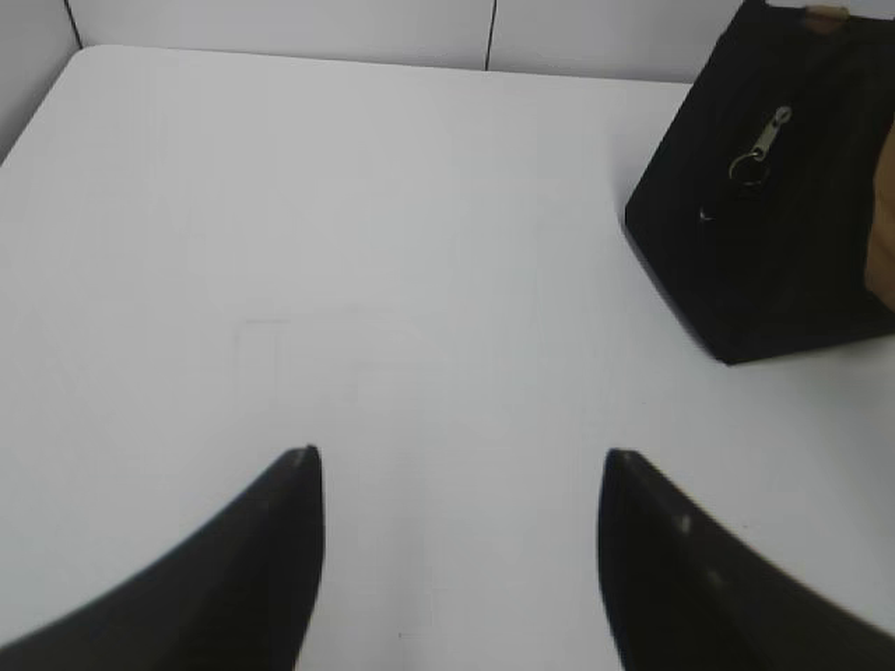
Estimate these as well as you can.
Question: Lateral shift needed to align the end effector with the bag at pixel (x=750, y=208) (inches)? Count right as positive.
Answer: 6.8

Question: What forward distance along the tool axis separates the fingertips from the bag at pixel (x=750, y=208) (inches)?
Answer: 11.9

